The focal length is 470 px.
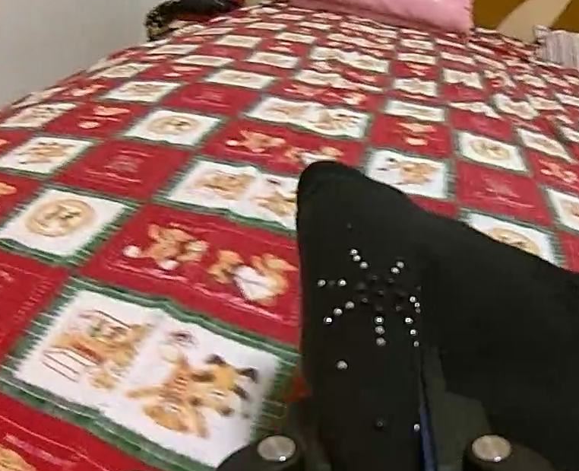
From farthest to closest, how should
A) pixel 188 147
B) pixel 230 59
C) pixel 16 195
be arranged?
pixel 230 59 → pixel 188 147 → pixel 16 195

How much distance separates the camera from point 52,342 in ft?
0.761

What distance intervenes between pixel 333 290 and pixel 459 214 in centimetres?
29.0

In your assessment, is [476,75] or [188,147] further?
[476,75]

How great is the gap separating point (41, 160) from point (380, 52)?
0.736m

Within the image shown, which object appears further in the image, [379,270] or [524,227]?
[524,227]

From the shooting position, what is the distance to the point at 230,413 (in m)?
0.210

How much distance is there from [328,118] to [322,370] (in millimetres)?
465

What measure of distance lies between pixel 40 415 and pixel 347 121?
441 millimetres

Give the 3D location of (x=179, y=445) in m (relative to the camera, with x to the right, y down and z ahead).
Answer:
(-0.053, 0.093, 0.193)

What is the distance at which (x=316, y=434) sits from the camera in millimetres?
86

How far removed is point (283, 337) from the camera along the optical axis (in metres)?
0.255

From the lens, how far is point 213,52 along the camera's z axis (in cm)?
77.3

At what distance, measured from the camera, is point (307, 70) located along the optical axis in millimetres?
717

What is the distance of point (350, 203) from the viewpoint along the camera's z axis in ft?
0.477

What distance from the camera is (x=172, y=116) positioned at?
50.1 centimetres

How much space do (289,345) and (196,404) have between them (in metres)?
0.063

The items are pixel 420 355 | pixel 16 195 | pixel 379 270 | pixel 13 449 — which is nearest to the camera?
pixel 420 355

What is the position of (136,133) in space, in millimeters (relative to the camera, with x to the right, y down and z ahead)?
(-162, -104, 460)

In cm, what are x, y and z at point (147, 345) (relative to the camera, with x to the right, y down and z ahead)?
(-7.9, 5.8, 24.0)

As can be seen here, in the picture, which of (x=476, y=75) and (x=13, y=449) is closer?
(x=13, y=449)

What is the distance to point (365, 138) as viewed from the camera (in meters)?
0.491

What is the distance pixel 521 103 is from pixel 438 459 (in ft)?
2.683
